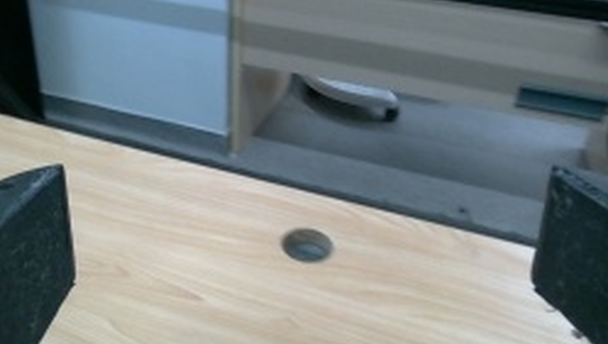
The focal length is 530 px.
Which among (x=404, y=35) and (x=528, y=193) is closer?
(x=404, y=35)

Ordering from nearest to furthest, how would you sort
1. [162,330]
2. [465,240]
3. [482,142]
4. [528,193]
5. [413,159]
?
[162,330] < [465,240] < [528,193] < [413,159] < [482,142]

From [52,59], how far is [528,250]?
171.1 cm

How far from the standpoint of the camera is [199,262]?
1.581ft

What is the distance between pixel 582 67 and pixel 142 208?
1.210 m

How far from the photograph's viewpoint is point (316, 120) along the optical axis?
2.038 metres

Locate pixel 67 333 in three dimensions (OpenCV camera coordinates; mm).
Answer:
(-184, 125, 401)

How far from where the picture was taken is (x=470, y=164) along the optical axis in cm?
186.0

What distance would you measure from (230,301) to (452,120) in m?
1.833

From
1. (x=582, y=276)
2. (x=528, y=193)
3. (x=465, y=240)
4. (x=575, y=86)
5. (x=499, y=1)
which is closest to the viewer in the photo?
(x=582, y=276)

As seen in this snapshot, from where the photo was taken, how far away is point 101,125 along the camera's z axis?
1.825 metres

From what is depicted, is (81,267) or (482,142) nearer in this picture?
(81,267)

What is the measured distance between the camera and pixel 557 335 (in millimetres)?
453

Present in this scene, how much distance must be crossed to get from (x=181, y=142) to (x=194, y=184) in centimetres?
123.5

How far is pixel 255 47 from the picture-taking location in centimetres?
157.8

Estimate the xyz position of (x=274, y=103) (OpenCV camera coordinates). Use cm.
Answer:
(-11.8, -26.9, 207.8)

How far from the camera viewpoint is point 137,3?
1561 millimetres

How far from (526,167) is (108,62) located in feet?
4.782

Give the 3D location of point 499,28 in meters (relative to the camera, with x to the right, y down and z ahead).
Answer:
(0.485, -0.361, 1.356)

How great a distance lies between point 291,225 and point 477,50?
1.042 metres

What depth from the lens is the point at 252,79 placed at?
5.755 ft

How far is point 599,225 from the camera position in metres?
0.083

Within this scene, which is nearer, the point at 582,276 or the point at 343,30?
the point at 582,276
